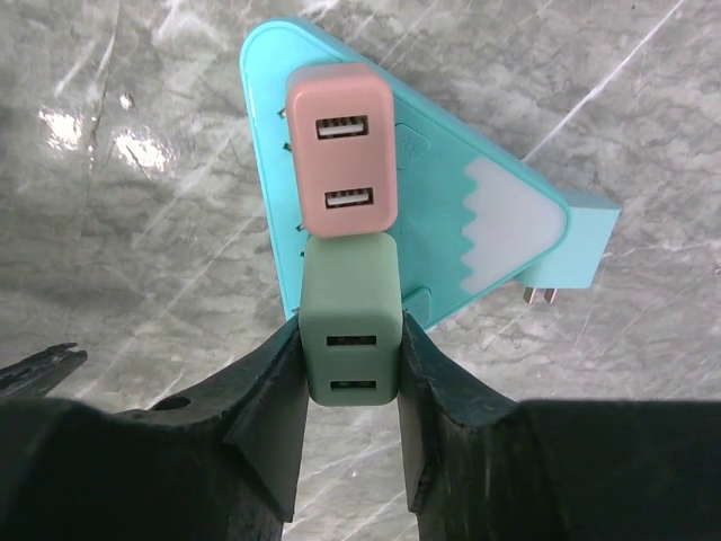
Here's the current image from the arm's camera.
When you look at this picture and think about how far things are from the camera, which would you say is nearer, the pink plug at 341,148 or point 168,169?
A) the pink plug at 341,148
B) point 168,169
A
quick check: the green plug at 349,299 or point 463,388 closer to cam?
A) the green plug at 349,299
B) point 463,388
B
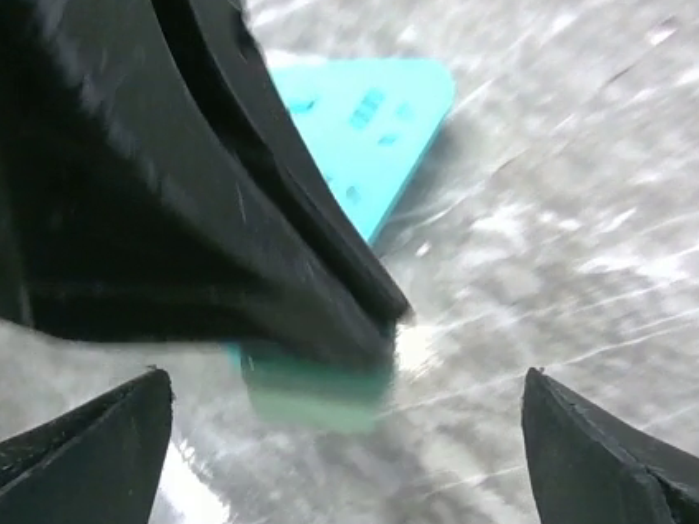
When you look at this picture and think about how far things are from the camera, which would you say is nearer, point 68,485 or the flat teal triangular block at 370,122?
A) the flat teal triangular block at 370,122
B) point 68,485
B
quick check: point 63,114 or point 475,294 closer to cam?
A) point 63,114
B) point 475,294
A
